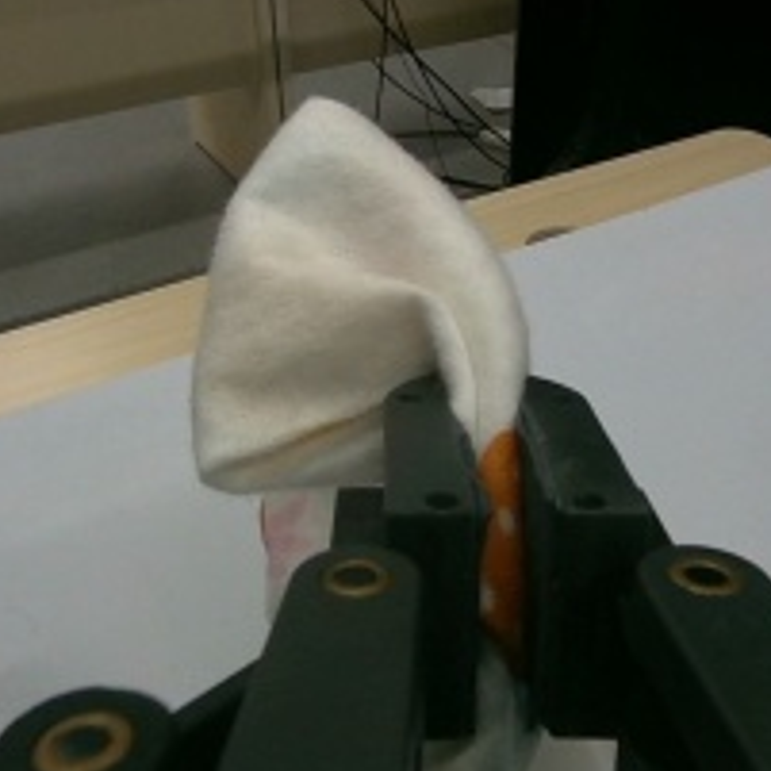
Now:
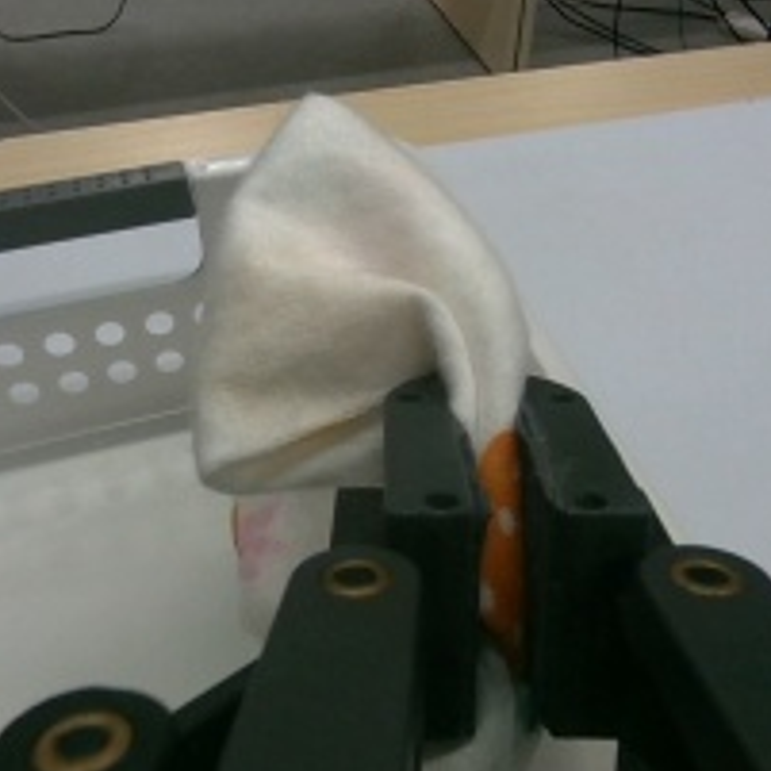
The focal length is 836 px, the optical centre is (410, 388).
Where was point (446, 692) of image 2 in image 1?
on the gripper
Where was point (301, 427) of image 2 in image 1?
moved
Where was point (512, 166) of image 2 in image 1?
[111, 417]
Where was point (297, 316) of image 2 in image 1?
moved
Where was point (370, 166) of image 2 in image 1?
moved
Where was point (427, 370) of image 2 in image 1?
moved
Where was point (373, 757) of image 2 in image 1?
on the gripper
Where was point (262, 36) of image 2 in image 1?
[37, 208]
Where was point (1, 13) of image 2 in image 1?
out of view
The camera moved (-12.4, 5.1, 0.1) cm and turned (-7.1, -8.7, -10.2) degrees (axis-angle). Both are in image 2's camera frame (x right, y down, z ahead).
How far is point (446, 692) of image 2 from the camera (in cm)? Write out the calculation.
Match in image 1: it moves with the camera, so can't triangulate
Estimated depth ≈ 8.1 cm
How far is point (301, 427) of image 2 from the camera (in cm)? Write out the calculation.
Match in image 1: it moved, so can't triangulate
Estimated depth ≈ 13.2 cm
